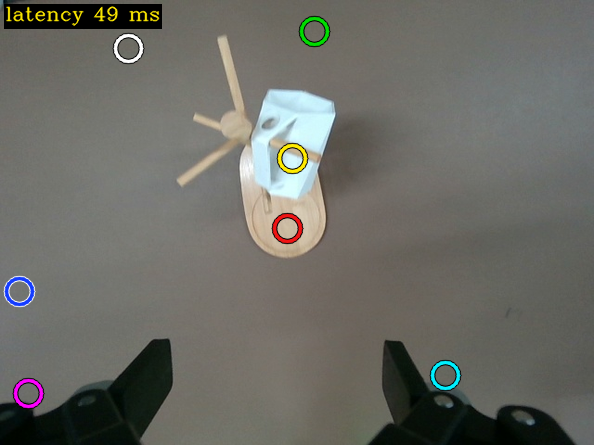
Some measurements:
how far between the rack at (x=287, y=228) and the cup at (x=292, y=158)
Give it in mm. 279 mm
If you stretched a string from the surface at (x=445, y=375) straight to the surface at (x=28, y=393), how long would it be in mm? 807 mm
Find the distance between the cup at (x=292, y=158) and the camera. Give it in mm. 355 mm
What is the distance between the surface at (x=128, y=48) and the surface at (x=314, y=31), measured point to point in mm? 318 mm
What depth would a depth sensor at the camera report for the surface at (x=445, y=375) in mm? 649 mm
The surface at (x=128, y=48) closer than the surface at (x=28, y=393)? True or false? true
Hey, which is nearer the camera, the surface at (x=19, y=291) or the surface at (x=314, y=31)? the surface at (x=314, y=31)
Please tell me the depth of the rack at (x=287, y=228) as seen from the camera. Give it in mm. 624 mm
